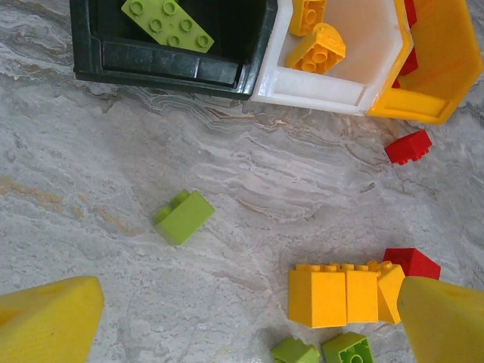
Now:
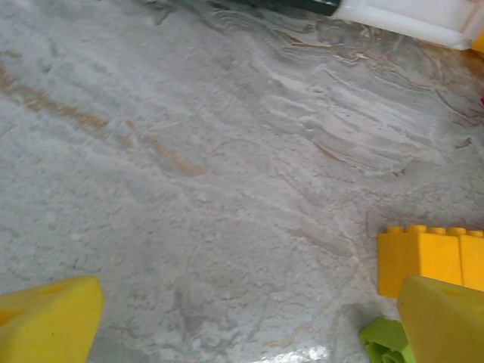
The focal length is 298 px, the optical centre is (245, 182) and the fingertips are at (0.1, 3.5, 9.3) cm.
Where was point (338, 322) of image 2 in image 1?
[253, 343]
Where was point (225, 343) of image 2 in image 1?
out of view
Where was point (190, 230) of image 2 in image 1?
[131, 279]
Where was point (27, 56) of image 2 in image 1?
out of view
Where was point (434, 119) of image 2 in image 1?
[342, 169]
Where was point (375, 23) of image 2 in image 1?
[284, 103]
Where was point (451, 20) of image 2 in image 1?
[346, 97]
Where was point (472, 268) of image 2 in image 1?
[355, 297]
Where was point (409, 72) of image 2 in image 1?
[322, 132]
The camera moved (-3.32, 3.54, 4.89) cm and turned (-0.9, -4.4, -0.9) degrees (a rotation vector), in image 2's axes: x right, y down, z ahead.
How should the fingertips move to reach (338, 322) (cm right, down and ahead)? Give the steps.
In image 1: (253, 343)
Lens distortion: small
With the camera's turn undone = (253, 343) rotated by (0.9, 4.4, 0.9) degrees = (273, 338)
Parallax in x = 273 - 338 = -65 px
Pixels from centre = 273 - 245 = 28 px
Depth = (focal length * move right - pixels from centre * move ahead) / parallax = (298 * (-3.32) - 28 * 4.89) / (-65) = (-989.36 - 136.92) / (-65) = -1126.28 / (-65) = 17.3 cm
Right of the camera = (x - centre x) * depth / focal length = (338 - 245) * 17.3 / 298 = 5.4 cm
Down from the camera = (y - centre y) * depth / focal length = (322 - 182) * 17.3 / 298 = 8.1 cm
From the fingertips = (right, down, depth) - fingertips = (5.4, 8.1, 17.3) - (0.1, 3.5, 9.3) = (5.3, 4.6, 8.0) cm
Would closing now pinch that exact spot? no
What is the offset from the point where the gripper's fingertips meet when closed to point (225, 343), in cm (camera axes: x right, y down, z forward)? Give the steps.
In image 1: out of view, so can't triangulate
Estimated depth: about 14.7 cm
Right of the camera: about -1.0 cm
Down from the camera: about 8.1 cm
From the fingertips = (right, down, depth) - fingertips = (-1.0, 8.1, 14.7) - (0.1, 3.5, 9.3) = (-1.1, 4.6, 5.4) cm
Would closing now pinch that exact spot? no
